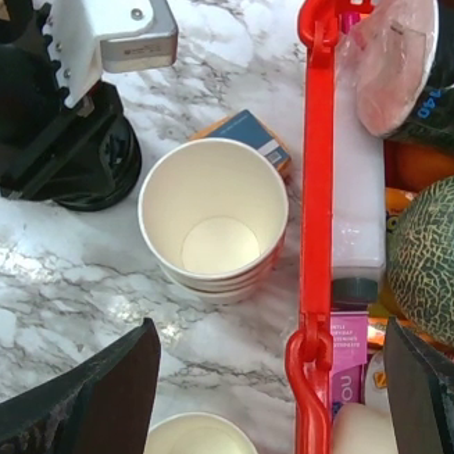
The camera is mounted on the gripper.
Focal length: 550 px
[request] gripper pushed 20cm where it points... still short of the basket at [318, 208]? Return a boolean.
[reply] False
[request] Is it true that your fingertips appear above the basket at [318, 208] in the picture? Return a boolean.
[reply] False
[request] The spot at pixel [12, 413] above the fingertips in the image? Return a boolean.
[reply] False
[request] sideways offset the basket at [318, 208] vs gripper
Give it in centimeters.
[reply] Right 1.9cm
